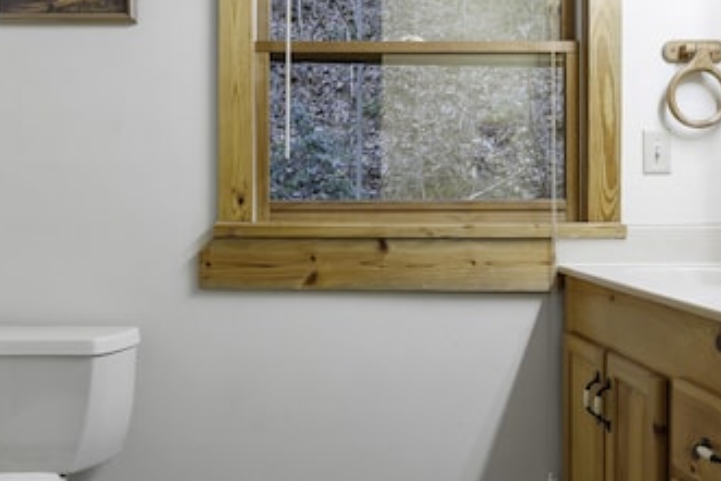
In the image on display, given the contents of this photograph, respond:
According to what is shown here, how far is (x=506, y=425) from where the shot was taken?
1.95 meters

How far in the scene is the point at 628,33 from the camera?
6.29ft

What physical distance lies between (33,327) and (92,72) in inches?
28.0

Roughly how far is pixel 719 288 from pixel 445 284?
662 mm

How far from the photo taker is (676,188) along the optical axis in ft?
6.42

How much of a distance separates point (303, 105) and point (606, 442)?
1.17m

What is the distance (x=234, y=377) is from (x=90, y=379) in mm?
390

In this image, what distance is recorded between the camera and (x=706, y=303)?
1.23 m

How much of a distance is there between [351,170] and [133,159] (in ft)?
2.03

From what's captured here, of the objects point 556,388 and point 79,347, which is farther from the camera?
point 556,388

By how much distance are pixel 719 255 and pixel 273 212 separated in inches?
49.4

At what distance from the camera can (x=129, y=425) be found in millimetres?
1833

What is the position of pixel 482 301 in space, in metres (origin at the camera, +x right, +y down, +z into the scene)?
(0.33, 0.17, 1.92)

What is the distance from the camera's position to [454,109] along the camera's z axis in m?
1.96

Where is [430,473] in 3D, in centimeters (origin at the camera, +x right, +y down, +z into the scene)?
(19, 64, 194)

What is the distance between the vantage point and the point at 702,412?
1246 millimetres

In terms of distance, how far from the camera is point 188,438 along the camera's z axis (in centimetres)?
189

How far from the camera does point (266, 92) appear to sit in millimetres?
1921

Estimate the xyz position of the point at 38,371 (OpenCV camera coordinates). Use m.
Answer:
(-0.80, 0.32, 1.66)
